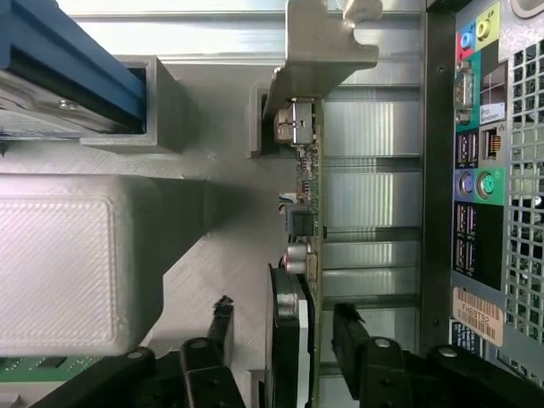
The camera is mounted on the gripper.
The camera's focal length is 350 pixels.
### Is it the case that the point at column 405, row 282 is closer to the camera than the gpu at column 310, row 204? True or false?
false

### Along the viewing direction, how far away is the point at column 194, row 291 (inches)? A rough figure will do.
8 inches

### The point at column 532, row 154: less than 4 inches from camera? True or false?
false

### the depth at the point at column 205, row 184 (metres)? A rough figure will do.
0.19 metres

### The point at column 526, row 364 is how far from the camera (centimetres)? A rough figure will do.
14 centimetres

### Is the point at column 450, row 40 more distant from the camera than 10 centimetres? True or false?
true

